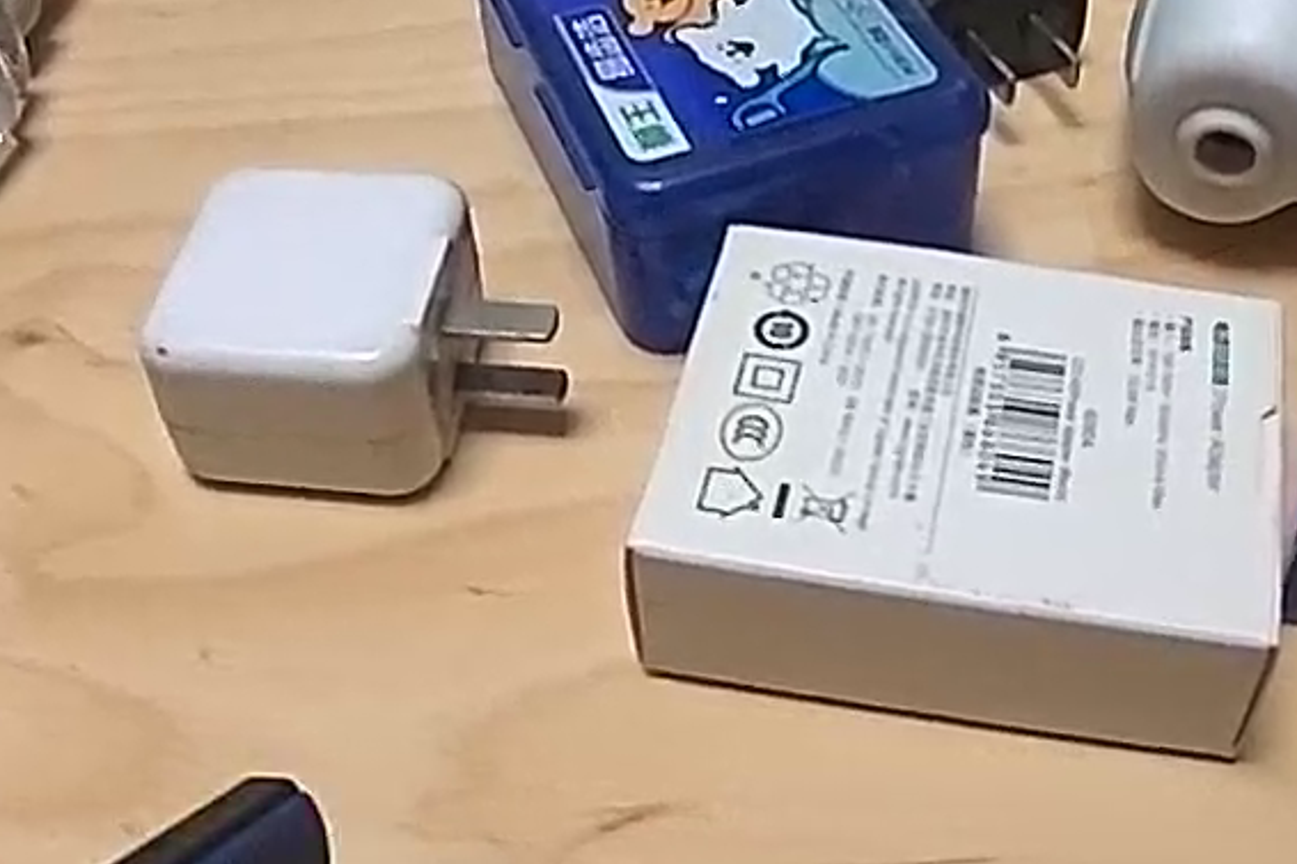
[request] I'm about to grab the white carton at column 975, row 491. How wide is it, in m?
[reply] About 0.075 meters, judging by the image.
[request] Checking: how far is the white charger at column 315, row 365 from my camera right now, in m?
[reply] That's 0.220 meters.
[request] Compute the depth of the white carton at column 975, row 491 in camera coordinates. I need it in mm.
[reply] 200 millimeters, roughly.
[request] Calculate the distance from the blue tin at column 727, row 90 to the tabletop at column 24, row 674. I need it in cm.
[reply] Roughly 13.0 centimeters.
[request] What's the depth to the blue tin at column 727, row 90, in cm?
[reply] Its depth is about 24.3 centimeters.
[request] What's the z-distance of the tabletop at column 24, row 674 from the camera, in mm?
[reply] Roughly 214 millimeters.
